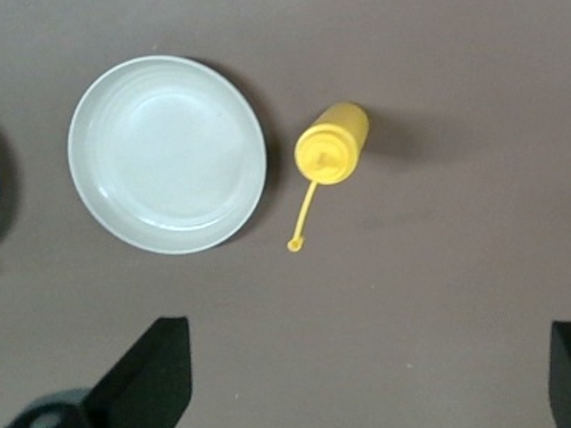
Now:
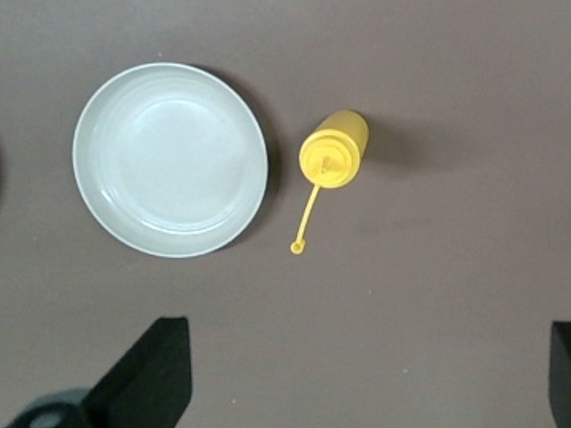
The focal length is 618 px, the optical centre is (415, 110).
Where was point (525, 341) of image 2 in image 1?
[531, 336]
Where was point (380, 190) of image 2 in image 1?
[381, 183]
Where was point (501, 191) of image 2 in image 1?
[505, 184]
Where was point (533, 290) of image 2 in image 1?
[539, 284]
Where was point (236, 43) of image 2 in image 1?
[231, 35]
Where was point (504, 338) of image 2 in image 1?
[510, 333]
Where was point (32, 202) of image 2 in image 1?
[29, 199]
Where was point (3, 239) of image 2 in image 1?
[1, 236]
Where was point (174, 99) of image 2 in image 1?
[169, 93]
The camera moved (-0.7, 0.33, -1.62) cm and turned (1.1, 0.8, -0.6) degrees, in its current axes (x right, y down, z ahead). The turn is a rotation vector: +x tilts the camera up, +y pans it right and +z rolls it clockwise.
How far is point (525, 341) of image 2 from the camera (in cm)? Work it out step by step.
Same point in image 1: (531, 336)
Lens distortion: small
With the camera's turn undone = (531, 336) rotated by (-1.1, -0.8, 0.6) degrees = (520, 350)
Disparity in y = 350 - 341 = 9 px, too small to triangulate
Estimated depth ≈ 65.0 cm
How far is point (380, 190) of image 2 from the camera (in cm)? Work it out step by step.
Same point in image 1: (381, 183)
Lens distortion: small
With the camera's turn undone = (381, 183) rotated by (-1.1, -0.8, 0.6) degrees = (371, 195)
Disparity in x = 371 - 380 = -9 px, too small to triangulate
Estimated depth ≈ 63.1 cm
